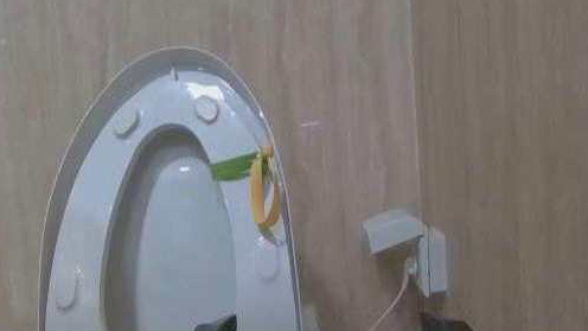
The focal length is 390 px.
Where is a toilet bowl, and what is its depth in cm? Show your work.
Pixel: (158, 250)
Edges: (42, 259), (296, 291)
Size in pixels = sqrt((296 - 42)^2 + (291 - 259)^2) = 256 px
Real size ≈ 37.6 cm
Distance = focal length * real size / size in pixels = 390 * 37.6 / 256 = 57.3 cm
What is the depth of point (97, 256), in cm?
56.6
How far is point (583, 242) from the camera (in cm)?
41.5
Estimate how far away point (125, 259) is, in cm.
60.2
